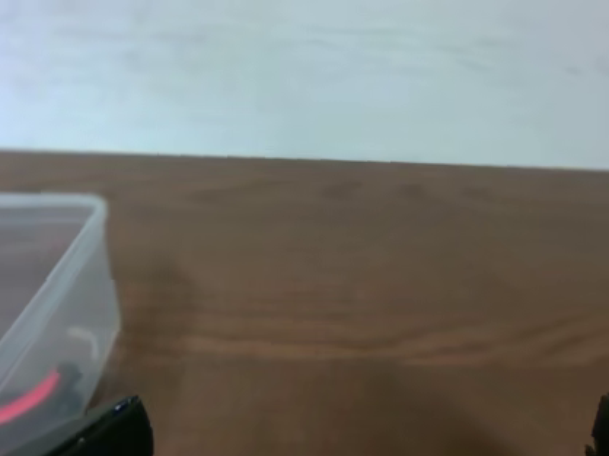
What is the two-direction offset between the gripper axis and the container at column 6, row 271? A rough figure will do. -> Left: 248 mm, down: 70 mm
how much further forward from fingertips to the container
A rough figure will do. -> Around 217 mm
